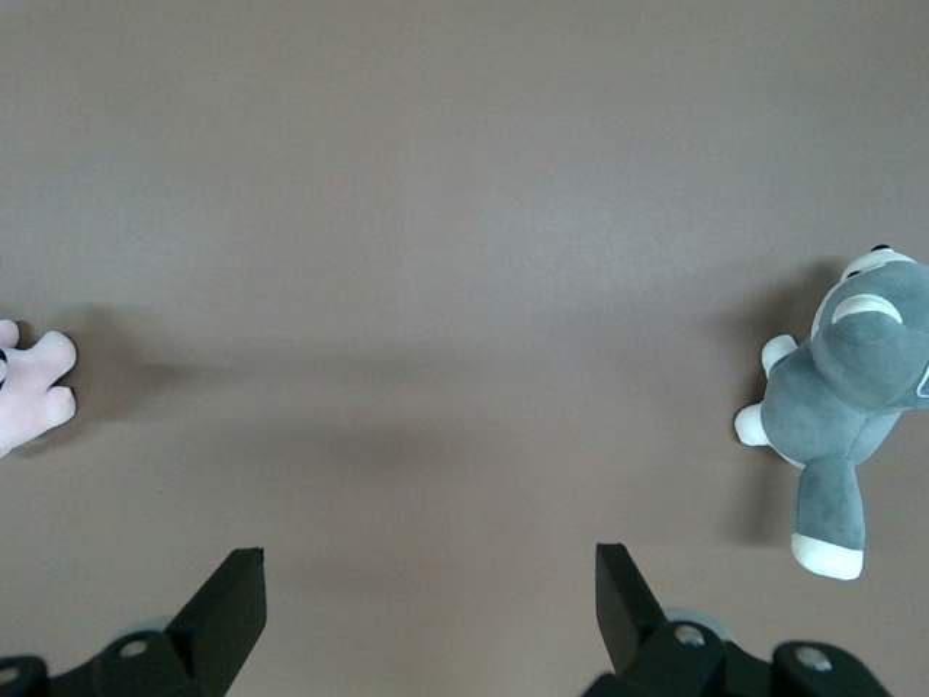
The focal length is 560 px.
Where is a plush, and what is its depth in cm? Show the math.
Pixel: (839, 388)
Endpoints: (795, 500), (896, 253)
Size in the image = sqrt((896 - 795)^2 + (500 - 253)^2) = 267 px
Real size: about 22.1 cm
Depth = focal length * real size / size in the image = 560 * 22.1 / 267 = 46.4 cm
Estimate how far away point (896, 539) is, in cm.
56.5
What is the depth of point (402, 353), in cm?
56.1
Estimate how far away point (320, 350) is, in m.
0.56
